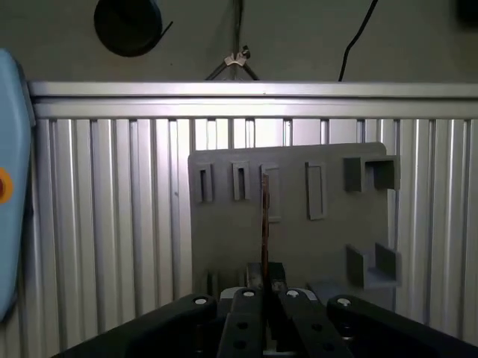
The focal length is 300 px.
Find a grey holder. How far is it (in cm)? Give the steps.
Location: (364, 275)
Edge pixels: (346, 265), (400, 265)
Size in the image = 400 - 346 = 54 px
True size ≈ 5.0 cm
Distance from the camera = focal length × true size / size in the image = 300 × 5.0 / 54 = 27.8 cm
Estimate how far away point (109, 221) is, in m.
0.302
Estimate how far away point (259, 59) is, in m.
1.084
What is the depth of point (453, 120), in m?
0.317
